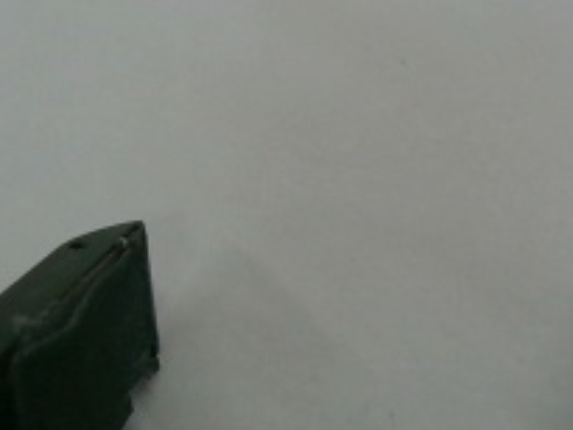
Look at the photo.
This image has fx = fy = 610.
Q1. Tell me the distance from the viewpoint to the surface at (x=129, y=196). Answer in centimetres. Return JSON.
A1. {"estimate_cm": 11.8}

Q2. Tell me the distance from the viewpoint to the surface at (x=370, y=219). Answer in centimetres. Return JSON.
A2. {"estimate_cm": 11.0}

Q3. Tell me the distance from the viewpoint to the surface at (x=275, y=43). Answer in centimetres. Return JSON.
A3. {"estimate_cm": 13.2}

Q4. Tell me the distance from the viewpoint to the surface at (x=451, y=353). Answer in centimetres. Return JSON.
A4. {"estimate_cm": 9.7}

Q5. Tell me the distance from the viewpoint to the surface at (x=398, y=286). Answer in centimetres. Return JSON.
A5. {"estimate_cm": 10.4}

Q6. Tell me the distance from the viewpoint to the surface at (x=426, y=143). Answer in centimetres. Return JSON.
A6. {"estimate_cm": 11.7}

